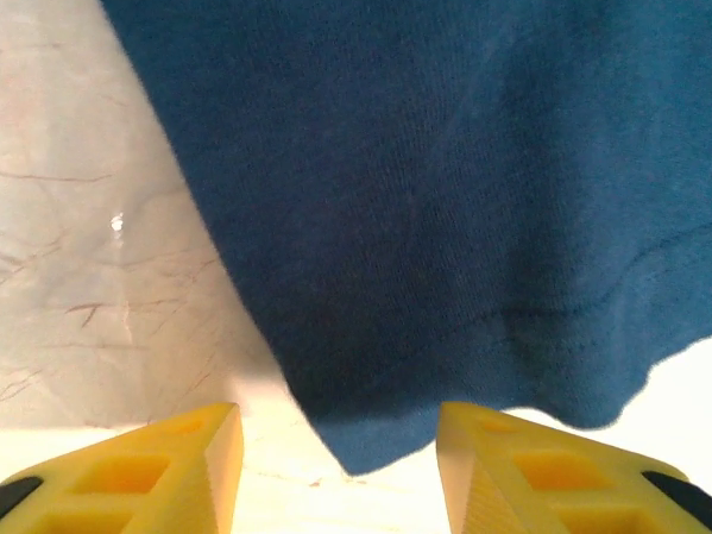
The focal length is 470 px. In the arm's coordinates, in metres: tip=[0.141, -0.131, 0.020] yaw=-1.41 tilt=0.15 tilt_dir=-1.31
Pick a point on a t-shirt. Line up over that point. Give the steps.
T-shirt: at (438, 202)
Spot straight below the gripper: (337, 416)
Gap right in the picture ~ 0.018 m
Gap up in the picture ~ 0.045 m
Picture right, in the arm's axes = (cos(yaw), sin(yaw)) = (cos(-1.41), sin(-1.41)) = (0.160, -0.987)
Picture up, in the arm's axes = (-sin(yaw), cos(yaw)) = (0.987, 0.160)
Move = gap right * picture right + gap up * picture up = 0.018 * (0.160, -0.987) + 0.045 * (0.987, 0.160) = (0.047, -0.011) m
Target = tip + move = (0.141, -0.131) + (0.047, -0.011) = (0.188, -0.142) m
Distance to move = sqrt(0.047**2 + (-0.011)**2) = 0.048 m
Already lined up (within 0.02 m)? 0.048 >= 0.02, so no
